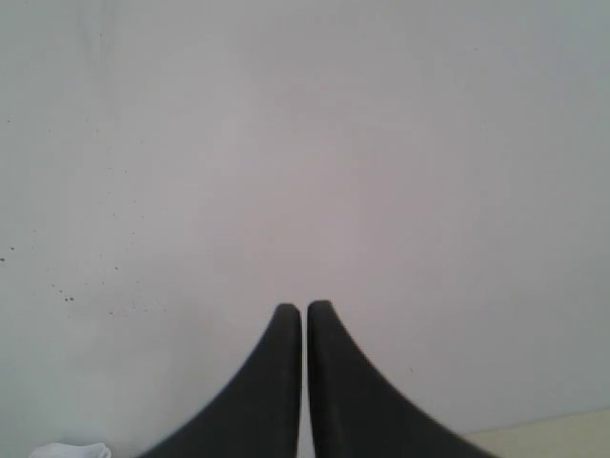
From the viewpoint of this photo, the surface at (56,254) is 29.0 inches away.
From the viewpoint of this photo, the surface at (501,58) is 23.7 inches away.
From the viewpoint of this photo, the surface at (346,76) is 25.1 inches away.
From the viewpoint of this photo, the surface at (135,34) is 27.0 inches away.
